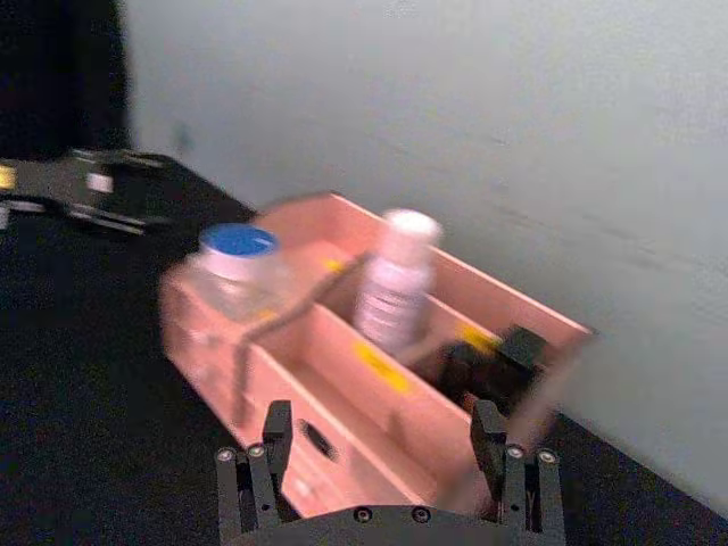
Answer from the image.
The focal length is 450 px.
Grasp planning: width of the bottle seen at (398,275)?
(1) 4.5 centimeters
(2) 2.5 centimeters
1
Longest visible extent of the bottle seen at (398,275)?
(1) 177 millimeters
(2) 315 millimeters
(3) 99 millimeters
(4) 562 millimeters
3
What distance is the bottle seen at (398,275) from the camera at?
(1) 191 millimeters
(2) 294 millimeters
2
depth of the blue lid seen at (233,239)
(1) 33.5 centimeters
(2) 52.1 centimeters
1
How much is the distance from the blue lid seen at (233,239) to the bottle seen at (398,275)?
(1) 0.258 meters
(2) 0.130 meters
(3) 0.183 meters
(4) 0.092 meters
2
